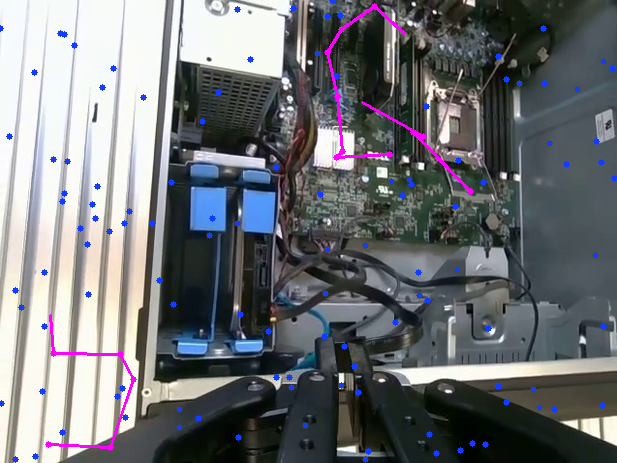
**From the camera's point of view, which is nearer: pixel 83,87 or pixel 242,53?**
pixel 242,53

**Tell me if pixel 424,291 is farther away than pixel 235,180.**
yes

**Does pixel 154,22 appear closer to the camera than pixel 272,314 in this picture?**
no

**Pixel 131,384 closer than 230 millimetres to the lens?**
no

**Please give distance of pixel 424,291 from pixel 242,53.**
~285 millimetres

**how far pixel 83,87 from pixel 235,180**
~232 millimetres

